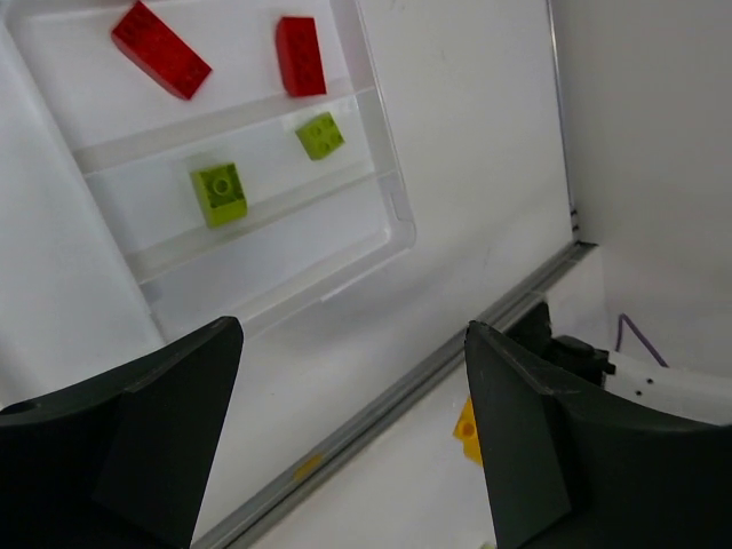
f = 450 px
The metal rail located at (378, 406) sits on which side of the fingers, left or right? right
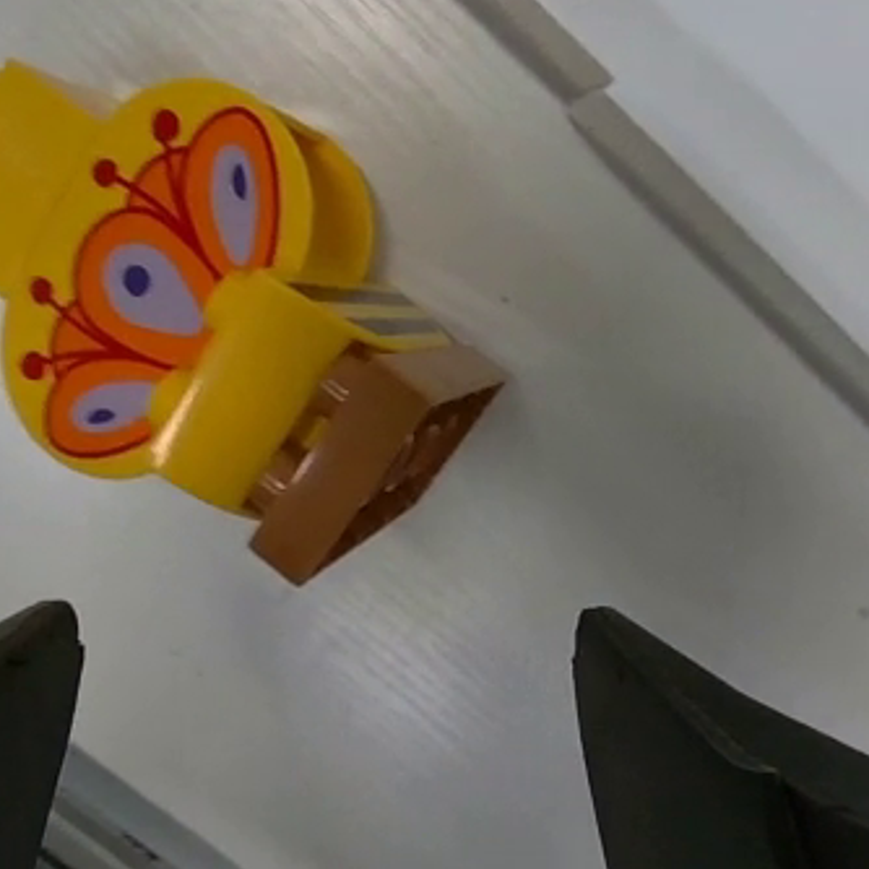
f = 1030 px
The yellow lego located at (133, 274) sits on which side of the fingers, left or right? left
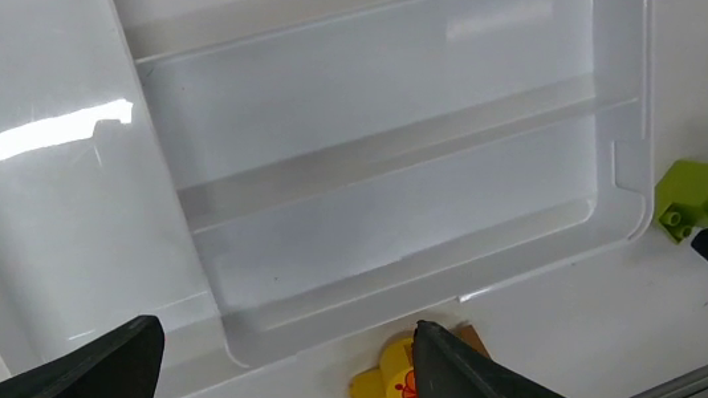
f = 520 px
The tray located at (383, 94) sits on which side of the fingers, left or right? right
